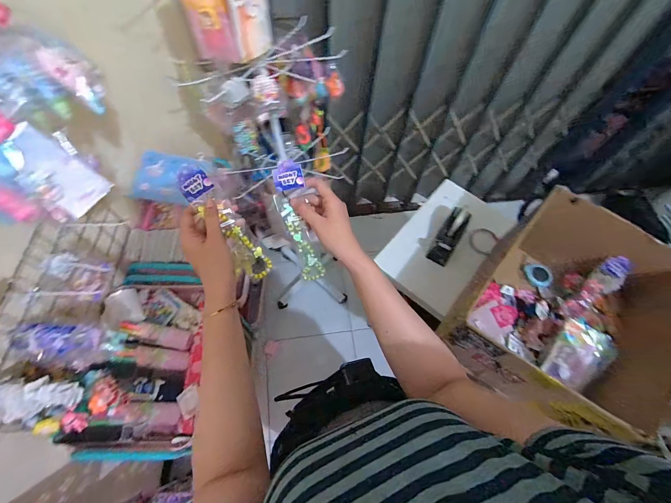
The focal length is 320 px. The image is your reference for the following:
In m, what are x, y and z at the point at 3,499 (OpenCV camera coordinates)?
(-0.589, 0.439, 0.572)

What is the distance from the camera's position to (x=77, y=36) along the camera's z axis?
32.26 inches

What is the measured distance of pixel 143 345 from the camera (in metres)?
0.75

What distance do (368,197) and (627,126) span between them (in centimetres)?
132.0

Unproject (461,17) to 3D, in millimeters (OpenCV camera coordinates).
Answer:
(365, -674, 931)

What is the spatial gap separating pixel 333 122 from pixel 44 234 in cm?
94.6

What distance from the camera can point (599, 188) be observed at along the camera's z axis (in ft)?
6.63

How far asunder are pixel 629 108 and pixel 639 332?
55.60 inches

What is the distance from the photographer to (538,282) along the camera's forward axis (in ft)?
2.78

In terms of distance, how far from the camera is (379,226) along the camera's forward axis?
1922 mm

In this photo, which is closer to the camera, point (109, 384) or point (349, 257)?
point (349, 257)

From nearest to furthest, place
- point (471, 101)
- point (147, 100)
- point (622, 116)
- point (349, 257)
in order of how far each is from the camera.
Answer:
point (349, 257)
point (147, 100)
point (471, 101)
point (622, 116)

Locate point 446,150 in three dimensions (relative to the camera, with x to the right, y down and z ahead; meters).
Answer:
(0.494, -0.453, 1.441)

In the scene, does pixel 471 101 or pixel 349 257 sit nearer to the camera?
pixel 349 257

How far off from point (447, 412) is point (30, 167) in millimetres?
614

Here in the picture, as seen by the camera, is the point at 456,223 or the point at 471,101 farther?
the point at 471,101

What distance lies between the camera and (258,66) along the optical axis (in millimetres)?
713

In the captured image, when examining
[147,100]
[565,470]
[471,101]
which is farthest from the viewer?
[471,101]

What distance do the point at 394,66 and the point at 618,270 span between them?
850 mm

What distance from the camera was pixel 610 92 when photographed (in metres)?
1.54

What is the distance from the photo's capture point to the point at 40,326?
0.58 metres

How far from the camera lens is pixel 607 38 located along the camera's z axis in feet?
3.58

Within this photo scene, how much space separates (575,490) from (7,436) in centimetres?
85.4
